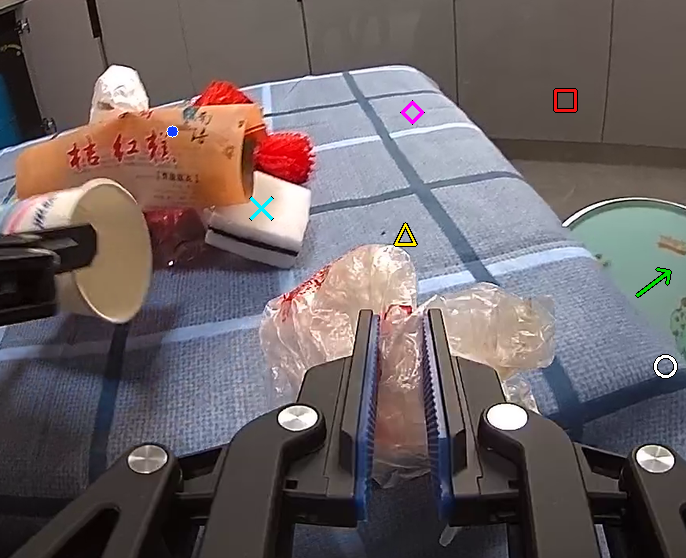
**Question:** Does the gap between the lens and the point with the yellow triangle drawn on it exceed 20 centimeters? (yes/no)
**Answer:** yes

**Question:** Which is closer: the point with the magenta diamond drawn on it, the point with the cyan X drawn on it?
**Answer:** the point with the cyan X drawn on it

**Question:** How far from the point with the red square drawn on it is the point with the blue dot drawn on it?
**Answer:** 121.5 centimeters

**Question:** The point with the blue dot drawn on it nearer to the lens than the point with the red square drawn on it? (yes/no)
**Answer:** yes

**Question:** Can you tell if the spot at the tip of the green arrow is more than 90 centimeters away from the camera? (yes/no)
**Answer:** no

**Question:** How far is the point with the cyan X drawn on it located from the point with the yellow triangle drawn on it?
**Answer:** 9.2 centimeters

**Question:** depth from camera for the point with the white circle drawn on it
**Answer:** 19.3 centimeters

